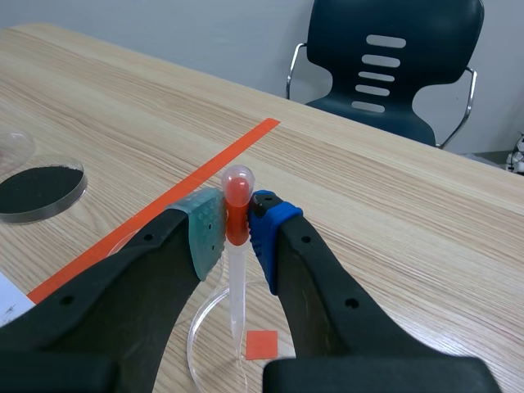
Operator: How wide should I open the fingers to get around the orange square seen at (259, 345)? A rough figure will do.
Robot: Approx. 21 mm.
